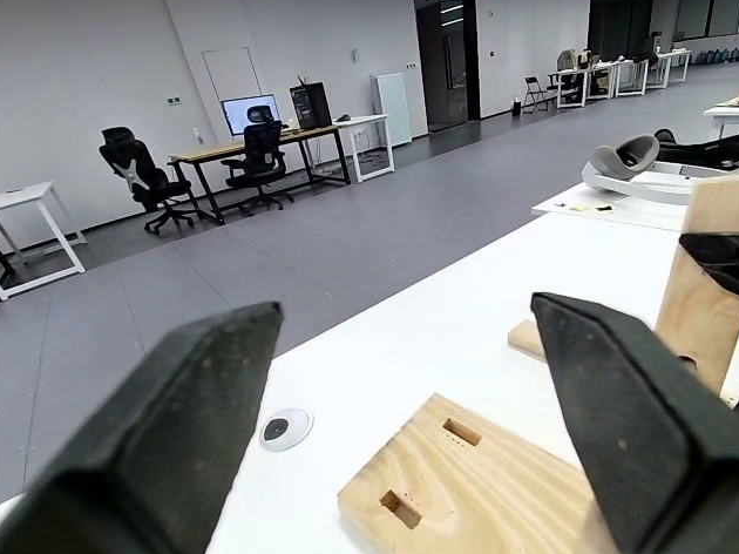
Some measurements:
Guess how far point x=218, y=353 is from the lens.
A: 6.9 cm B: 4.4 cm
A

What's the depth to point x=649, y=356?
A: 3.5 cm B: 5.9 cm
B

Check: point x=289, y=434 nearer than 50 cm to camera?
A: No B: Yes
B

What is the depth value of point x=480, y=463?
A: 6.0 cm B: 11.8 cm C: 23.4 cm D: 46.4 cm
C

